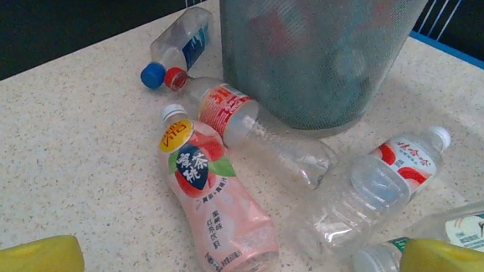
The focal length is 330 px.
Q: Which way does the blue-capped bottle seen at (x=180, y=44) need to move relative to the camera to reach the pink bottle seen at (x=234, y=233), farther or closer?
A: closer
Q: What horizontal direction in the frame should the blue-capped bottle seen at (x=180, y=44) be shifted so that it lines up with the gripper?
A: right
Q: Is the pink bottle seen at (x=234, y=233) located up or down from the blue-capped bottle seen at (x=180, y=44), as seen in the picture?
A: down
